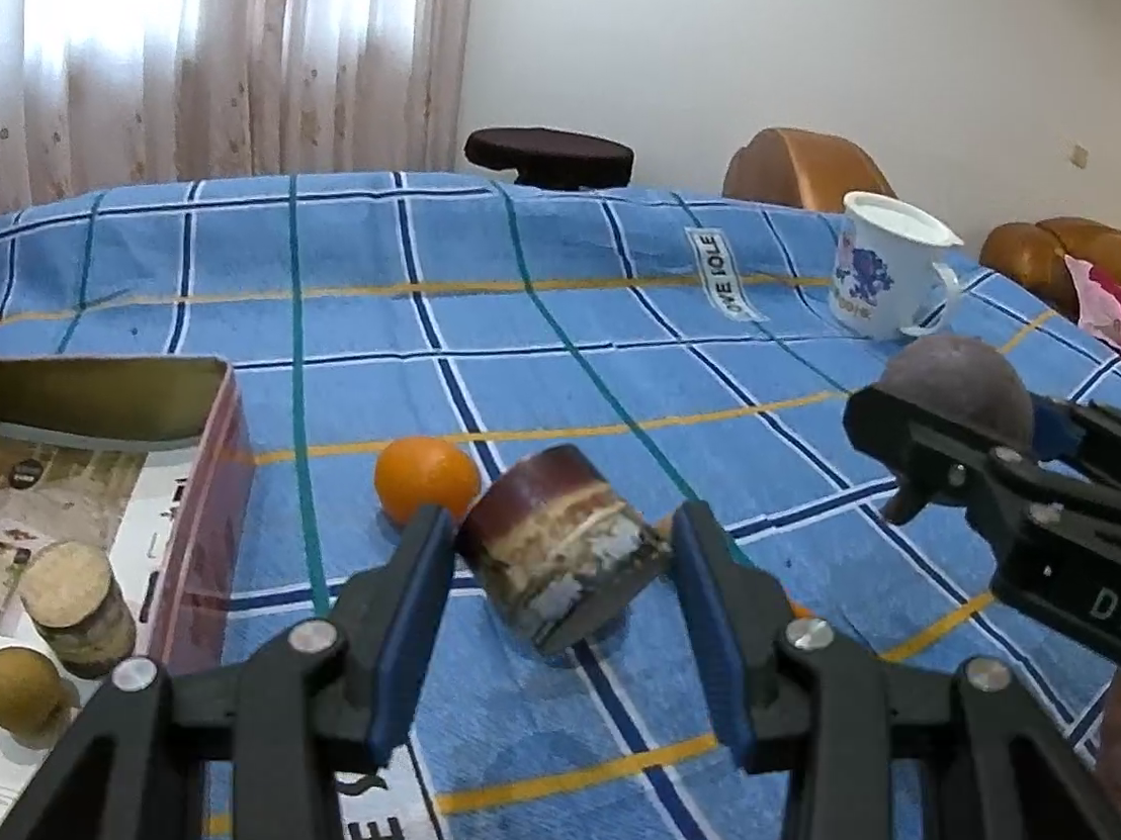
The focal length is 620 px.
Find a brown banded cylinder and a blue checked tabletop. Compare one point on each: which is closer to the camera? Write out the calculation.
Brown banded cylinder: pixel (565, 561), depth ≈ 10.4 cm
Blue checked tabletop: pixel (479, 318), depth ≈ 37.7 cm
Depths: 10.4 < 37.7
Answer: brown banded cylinder
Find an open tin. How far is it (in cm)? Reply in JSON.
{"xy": [104, 379], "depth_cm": 20.8}
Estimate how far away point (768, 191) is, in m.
1.54
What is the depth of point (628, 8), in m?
2.21
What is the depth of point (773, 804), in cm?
13.3
